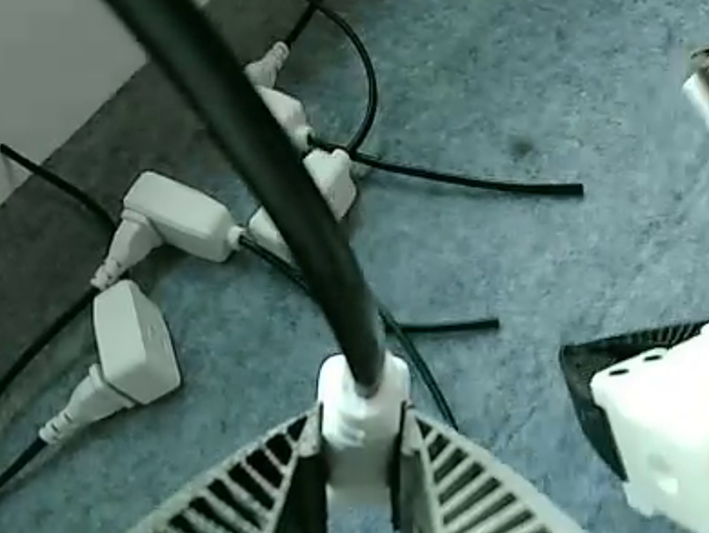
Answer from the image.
Judging from the image, how far is point (15, 242) from the small white two-prong plug at (362, 415)? Reply in plain English. Just about 34.9 cm.
Of point (297, 432) and point (120, 217), which lies nearer to the camera? Reply in plain English. Point (297, 432) is closer.
Distance to point (100, 242) exceeds distance to the small white two-prong plug at (362, 415) by how much? Reply in plain English. Something like 28.7 cm.
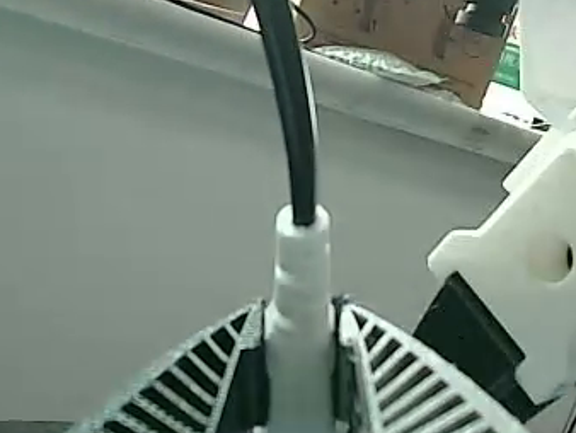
Judging from the image, how far is point (365, 137) from the white two-prong plug at (299, 265)? Reply in plain English. Just about 42.6 cm.
Of the white two-prong plug at (299, 265) and point (365, 137), which lies nearer to the camera? Reply in plain English. The white two-prong plug at (299, 265) is closer.
Distance to point (334, 24) exceeds distance to point (524, 202) by how much? Reply in plain English. Something like 39.4 cm.
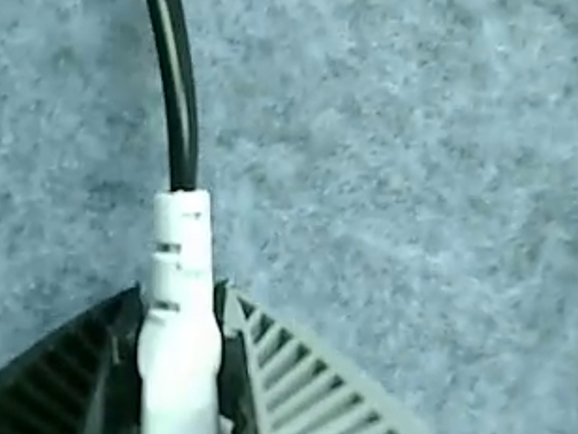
Judging from the image, how far is the two-prong plug at (177, 395) from point (248, 277)? Reply in plain English. Just about 2.2 cm.
Of the two-prong plug at (177, 395) and point (417, 303), which lies nearer to the camera? Reply in plain English. The two-prong plug at (177, 395) is closer.
Distance to point (458, 374) exceeds distance to point (38, 151) by how much? Reply in plain English. Something like 2.6 cm.
